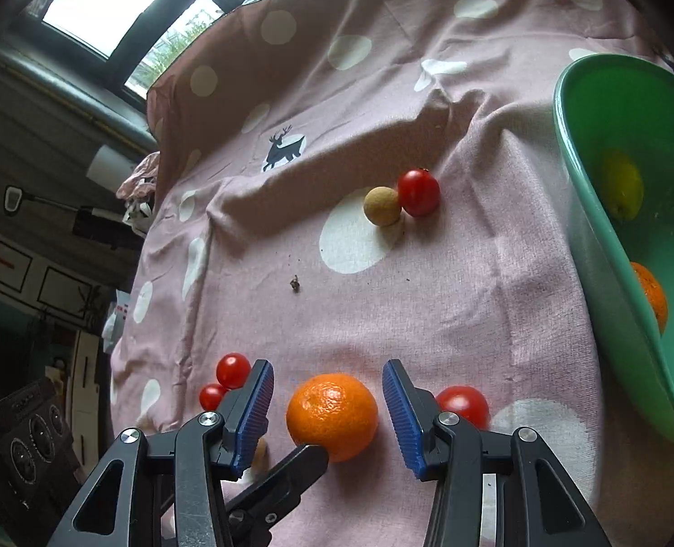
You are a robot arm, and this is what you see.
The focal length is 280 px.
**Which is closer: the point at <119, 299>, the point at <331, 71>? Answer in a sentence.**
The point at <331, 71> is closer.

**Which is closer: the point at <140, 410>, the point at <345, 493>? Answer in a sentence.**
The point at <345, 493> is closer.

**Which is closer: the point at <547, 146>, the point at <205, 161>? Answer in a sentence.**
The point at <547, 146> is closer.

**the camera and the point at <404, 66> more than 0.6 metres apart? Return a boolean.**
False

